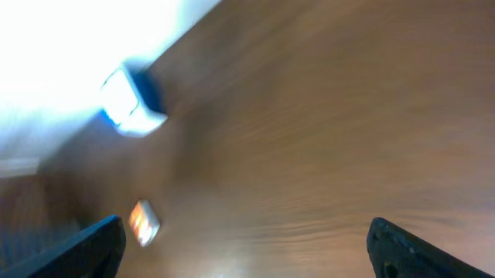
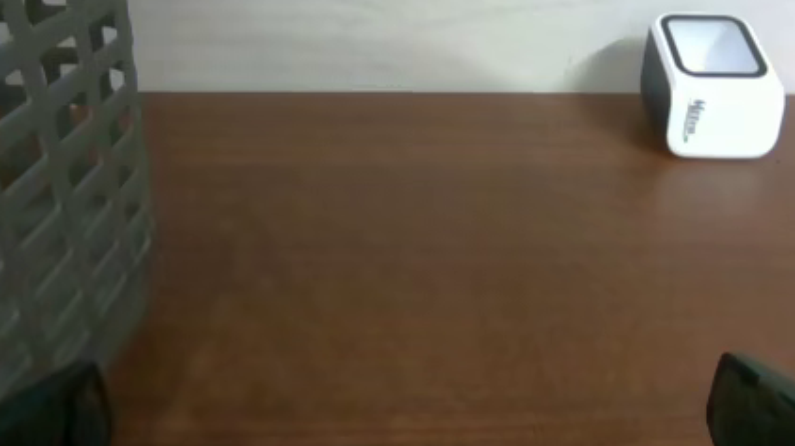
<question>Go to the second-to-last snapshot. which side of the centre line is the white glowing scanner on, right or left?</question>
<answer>Left</answer>
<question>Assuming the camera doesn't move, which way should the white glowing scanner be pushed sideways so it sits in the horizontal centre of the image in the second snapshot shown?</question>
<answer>Left</answer>
